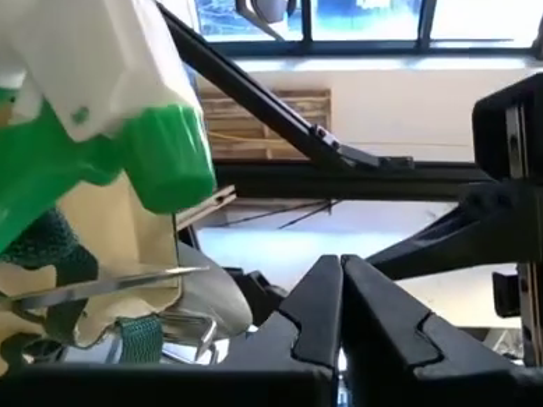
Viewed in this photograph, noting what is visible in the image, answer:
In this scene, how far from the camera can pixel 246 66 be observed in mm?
3355

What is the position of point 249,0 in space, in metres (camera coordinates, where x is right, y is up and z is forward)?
(-0.037, 0.341, 0.753)

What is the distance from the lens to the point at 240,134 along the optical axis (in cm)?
362.7

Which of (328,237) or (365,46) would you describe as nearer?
(365,46)

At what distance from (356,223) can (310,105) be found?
3.320 ft

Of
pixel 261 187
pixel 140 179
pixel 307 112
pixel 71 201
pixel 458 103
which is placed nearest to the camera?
pixel 140 179

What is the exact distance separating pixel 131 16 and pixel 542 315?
185 millimetres

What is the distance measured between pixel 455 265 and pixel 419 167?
29.2 centimetres

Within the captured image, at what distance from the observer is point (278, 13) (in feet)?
3.344

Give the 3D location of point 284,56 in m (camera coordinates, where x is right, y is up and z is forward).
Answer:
(0.099, 1.116, 3.401)

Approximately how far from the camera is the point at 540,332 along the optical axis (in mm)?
179

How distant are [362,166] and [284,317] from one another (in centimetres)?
39.3

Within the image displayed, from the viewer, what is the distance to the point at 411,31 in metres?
3.168

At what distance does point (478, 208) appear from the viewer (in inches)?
7.47

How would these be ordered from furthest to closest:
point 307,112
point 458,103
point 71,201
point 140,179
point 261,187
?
point 307,112
point 458,103
point 261,187
point 71,201
point 140,179

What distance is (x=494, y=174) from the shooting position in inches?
8.17

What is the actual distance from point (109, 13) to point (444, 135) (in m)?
3.431

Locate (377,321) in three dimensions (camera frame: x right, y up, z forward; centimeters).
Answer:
(1.7, -1.9, 7.1)

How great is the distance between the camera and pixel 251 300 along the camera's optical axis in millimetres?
653

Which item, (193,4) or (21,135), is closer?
(21,135)

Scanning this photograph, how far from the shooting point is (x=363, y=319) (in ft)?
0.259

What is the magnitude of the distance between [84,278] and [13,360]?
0.185 feet
